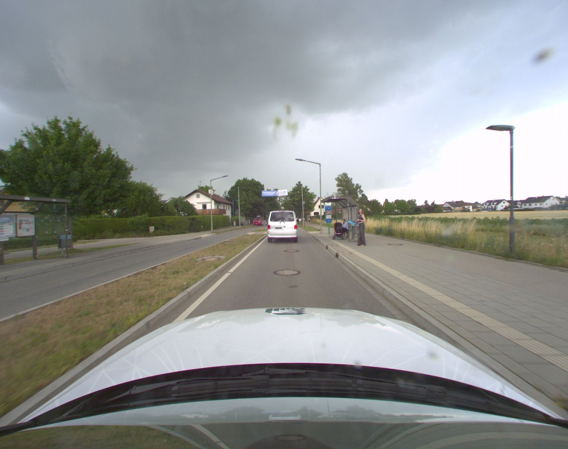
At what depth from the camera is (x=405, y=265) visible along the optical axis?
673cm

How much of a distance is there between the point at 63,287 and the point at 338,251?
27.9 ft

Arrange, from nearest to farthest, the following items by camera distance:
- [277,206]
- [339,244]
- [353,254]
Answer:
[353,254] → [339,244] → [277,206]

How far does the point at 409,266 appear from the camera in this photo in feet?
21.9

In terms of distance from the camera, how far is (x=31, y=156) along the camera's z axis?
10.7 meters

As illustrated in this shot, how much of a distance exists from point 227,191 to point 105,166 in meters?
60.3

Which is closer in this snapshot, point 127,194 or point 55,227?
point 127,194

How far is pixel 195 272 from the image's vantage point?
6.64 metres

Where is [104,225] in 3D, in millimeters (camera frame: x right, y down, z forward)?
(-19272, 109, 25826)

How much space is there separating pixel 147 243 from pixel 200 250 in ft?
25.8

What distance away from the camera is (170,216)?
31614 millimetres

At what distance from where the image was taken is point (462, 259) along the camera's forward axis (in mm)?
7704

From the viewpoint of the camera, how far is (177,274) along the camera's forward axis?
21.3 ft

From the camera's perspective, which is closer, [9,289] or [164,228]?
[9,289]

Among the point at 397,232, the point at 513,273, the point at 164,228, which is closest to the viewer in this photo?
the point at 513,273

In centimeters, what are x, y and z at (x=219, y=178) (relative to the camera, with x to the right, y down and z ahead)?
(-752, -537, 2812)

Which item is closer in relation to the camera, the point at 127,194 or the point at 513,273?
the point at 513,273

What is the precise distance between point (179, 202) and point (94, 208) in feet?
93.7

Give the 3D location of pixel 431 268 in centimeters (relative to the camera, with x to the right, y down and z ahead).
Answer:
(386, 113, 640)

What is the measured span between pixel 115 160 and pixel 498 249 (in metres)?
18.1

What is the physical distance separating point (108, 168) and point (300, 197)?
112 feet

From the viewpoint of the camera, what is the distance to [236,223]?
51.9m

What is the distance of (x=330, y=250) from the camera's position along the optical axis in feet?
35.9
